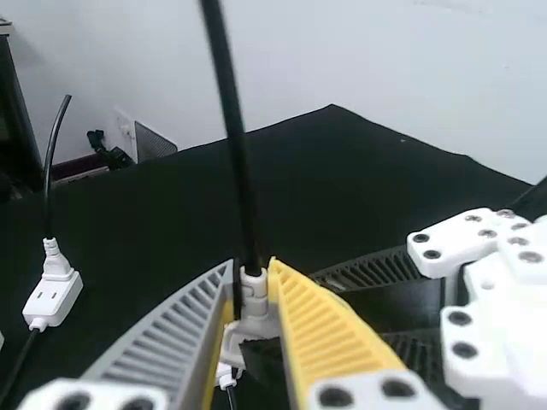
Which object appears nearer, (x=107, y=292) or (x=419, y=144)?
(x=107, y=292)

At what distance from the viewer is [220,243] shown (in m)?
0.415

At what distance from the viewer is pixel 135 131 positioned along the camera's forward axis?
138.2 cm

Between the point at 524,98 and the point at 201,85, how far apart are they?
74.7 centimetres

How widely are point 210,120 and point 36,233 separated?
0.713 m

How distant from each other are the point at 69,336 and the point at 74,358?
22 mm

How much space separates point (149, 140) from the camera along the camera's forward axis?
1325 millimetres

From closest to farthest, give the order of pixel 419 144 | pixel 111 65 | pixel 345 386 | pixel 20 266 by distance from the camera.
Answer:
pixel 345 386, pixel 20 266, pixel 419 144, pixel 111 65

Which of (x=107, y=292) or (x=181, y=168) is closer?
(x=107, y=292)

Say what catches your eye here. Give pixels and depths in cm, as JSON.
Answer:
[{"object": "white two-prong plug", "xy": [246, 295], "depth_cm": 12.2}]

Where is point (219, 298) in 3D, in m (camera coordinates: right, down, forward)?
(-0.012, 0.027, 0.107)

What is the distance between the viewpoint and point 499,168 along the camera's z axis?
58.1 cm

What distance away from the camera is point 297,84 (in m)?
0.814

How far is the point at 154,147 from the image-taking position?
132.0cm

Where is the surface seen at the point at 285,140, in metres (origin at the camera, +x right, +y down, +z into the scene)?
(0.035, -0.095, 0.618)

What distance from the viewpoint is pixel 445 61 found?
0.594 metres

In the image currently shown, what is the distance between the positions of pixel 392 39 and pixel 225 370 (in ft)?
1.900

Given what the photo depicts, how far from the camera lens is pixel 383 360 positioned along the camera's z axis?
78 millimetres
